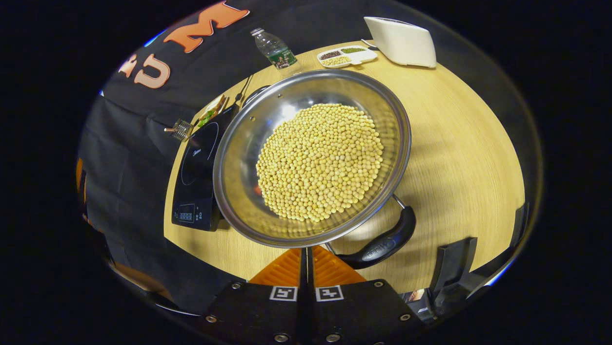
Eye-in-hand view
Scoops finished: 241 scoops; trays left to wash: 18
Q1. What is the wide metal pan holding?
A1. Small, round, pale yellow beans

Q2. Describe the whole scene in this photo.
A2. A wide-angle view looks down at a shiny metal pan of pale yellow beans, with a black cooktop beside it. A clear bottle, a divided white dish and a white container sit farther back. Orange letters show against a dark backdrop, and orange gripper fingers are at the bottom.

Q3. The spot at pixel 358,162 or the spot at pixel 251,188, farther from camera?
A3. The spot at pixel 251,188.

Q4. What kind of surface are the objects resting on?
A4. They are on a light tabletop with a wood-grain look.

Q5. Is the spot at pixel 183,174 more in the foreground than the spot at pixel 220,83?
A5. Yes.

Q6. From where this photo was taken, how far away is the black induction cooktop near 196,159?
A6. About 31.2cm.

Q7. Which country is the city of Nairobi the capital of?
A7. Nairobi is the capital of Kenya.

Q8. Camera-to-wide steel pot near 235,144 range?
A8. About 23.2cm.

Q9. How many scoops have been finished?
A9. 241 scoops

